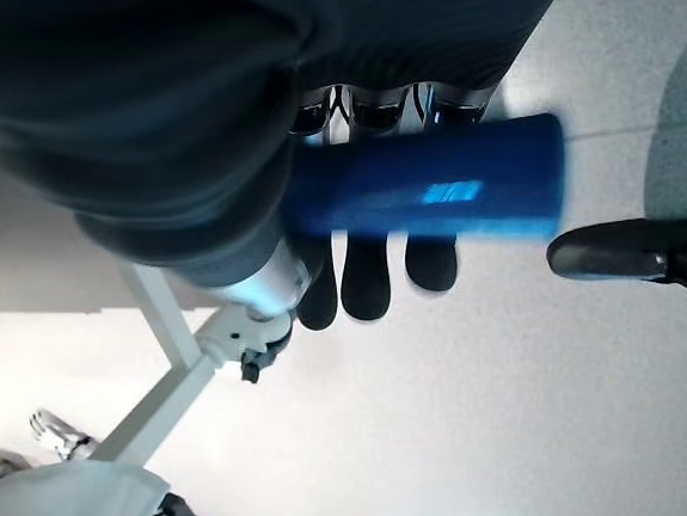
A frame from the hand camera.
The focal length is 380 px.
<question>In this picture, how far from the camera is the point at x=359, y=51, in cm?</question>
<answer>about 8.2 cm</answer>
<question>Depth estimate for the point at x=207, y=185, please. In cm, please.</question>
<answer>about 6.4 cm</answer>
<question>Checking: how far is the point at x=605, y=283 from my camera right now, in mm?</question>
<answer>about 496 mm</answer>
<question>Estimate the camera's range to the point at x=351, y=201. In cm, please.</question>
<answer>about 11.4 cm</answer>
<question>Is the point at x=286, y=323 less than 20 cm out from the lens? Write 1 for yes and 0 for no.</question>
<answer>0</answer>
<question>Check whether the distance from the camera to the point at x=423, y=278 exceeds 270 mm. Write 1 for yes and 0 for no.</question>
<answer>0</answer>
